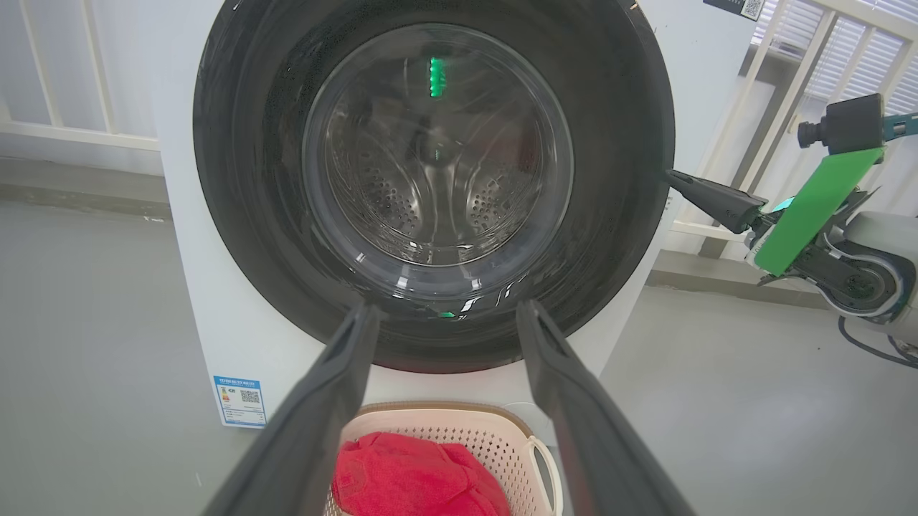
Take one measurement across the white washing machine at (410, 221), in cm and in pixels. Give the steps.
Actual size ≈ 58.0 cm
Edge pixels: (175, 221), (671, 221)
Size in pixels = 671 - 175 = 496 px
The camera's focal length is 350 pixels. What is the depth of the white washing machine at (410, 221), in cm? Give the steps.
Distance = focal length · actual size / size in pixels = 350 · 58.0 / 496 = 40.9 cm
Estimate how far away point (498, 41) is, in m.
0.335
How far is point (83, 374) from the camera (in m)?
0.552
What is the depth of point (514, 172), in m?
0.425
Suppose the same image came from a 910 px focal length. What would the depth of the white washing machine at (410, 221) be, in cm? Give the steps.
Distance = focal length · actual size / size in pixels = 910 · 58.0 / 496 = 106.4 cm
